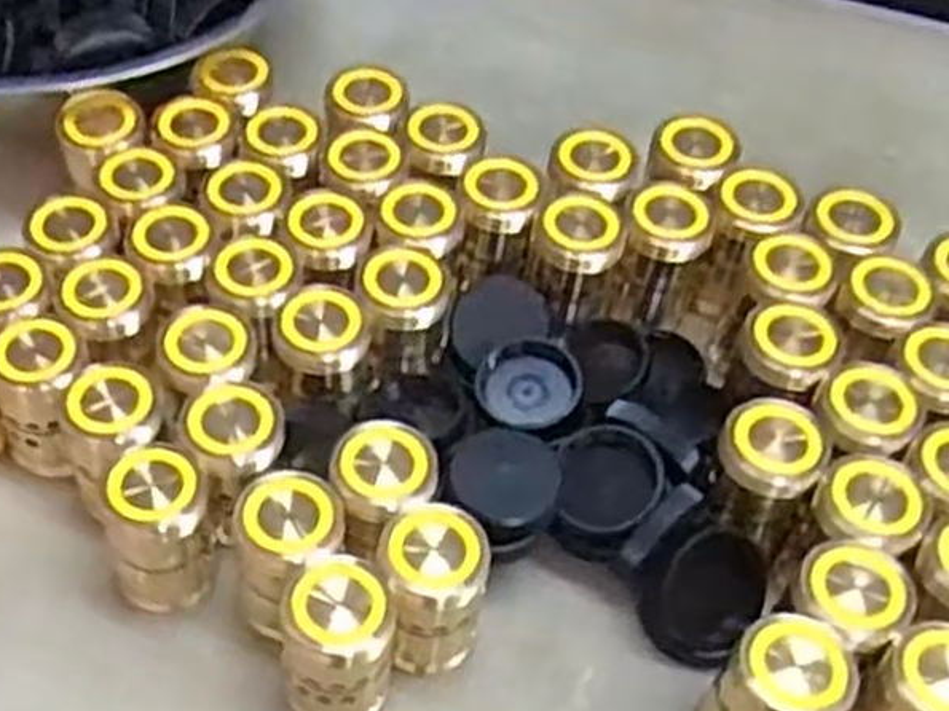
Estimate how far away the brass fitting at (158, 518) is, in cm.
45.6
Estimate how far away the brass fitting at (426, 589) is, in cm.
44.5
